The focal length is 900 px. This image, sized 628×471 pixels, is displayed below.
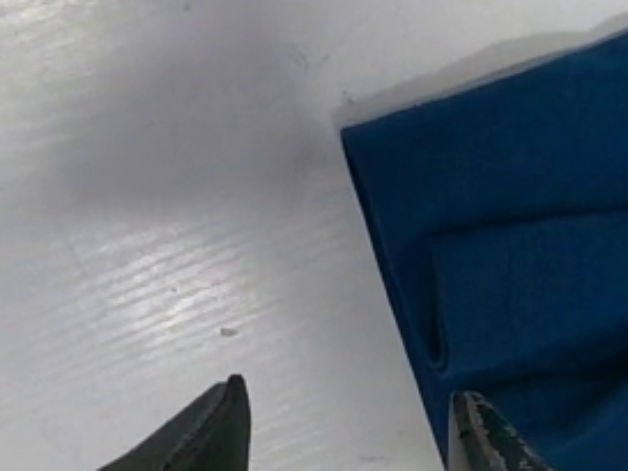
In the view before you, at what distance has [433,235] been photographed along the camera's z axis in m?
0.228

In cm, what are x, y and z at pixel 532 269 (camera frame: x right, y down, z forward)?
(5.7, 0.9, 23.0)

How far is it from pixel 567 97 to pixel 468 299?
2.23 inches

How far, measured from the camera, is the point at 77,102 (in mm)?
210

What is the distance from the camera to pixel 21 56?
0.674ft

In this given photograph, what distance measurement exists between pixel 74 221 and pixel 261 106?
0.052 metres

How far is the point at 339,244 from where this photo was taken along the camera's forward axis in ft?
0.754

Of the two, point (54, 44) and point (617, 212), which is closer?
point (54, 44)

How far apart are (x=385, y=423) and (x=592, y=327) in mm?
63

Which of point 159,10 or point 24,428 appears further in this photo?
point 24,428

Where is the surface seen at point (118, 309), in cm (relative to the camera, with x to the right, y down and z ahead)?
(-4.8, 1.8, 22.6)

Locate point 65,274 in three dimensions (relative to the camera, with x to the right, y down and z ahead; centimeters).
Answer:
(-5.9, 1.0, 22.1)

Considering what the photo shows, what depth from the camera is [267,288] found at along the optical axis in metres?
0.230

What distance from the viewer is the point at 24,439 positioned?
9.15 inches

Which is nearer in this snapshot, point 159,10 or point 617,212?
point 159,10

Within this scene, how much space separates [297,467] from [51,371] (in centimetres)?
7.1

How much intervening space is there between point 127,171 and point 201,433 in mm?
111

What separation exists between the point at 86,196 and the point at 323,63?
64mm

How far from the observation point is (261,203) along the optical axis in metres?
0.223

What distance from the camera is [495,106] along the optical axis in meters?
0.222

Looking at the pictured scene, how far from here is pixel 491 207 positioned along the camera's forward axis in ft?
0.746
